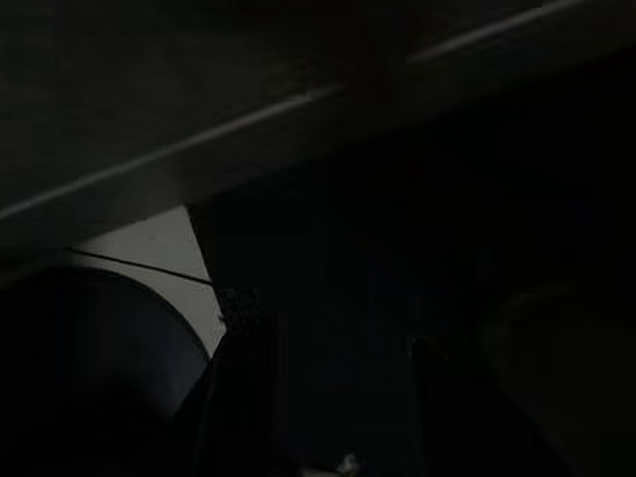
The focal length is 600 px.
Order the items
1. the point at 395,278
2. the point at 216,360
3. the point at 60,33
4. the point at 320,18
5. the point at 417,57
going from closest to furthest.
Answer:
the point at 216,360, the point at 60,33, the point at 320,18, the point at 417,57, the point at 395,278

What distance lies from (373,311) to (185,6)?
0.517 meters

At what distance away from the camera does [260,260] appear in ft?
2.150

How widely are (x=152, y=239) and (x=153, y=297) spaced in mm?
66

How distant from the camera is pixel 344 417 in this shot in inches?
25.75

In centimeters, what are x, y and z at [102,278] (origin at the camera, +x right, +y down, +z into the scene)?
(-24.9, 4.6, 67.4)

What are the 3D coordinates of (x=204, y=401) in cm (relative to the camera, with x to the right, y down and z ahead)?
(-1.6, 2.3, 8.2)

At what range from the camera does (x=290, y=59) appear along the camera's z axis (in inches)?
9.20

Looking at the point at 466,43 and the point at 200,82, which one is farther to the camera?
the point at 466,43

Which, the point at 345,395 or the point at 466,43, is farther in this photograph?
the point at 345,395

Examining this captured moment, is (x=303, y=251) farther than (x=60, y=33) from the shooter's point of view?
Yes

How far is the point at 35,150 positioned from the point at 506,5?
20.9 centimetres

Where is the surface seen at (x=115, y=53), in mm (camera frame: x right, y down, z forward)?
(-58, -53, 170)

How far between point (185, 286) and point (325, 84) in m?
0.425

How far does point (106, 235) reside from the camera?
2.221 feet

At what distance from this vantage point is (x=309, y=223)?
2.109 feet

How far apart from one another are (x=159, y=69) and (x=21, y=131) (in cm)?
5.8

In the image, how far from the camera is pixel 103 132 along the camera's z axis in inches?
9.74

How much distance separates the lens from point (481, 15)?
266 millimetres

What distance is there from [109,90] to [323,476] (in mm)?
559

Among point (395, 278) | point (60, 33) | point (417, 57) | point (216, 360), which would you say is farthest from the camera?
point (395, 278)

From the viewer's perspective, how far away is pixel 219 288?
66.6 centimetres

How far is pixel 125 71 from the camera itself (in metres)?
0.187
